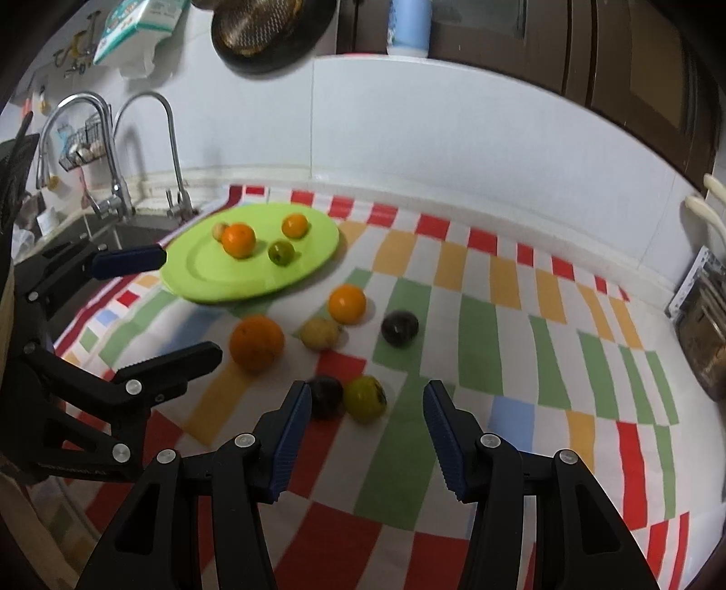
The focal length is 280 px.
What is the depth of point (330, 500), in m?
0.132
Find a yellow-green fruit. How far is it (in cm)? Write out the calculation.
Position in the image: (364, 398)
Edges: (345, 408), (383, 391)
Apparent size = √((383 - 345)² + (408 - 391)²) = 42 px
Real size ≈ 2.6 cm
Depth = focal length × real size / apparent size = 280 × 2.6 / 42 = 17.3 cm
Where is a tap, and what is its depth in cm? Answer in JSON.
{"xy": [182, 209], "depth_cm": 38.9}
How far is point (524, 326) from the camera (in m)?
0.249
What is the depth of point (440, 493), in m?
0.137
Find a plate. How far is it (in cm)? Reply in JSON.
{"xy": [198, 271], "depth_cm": 27.0}
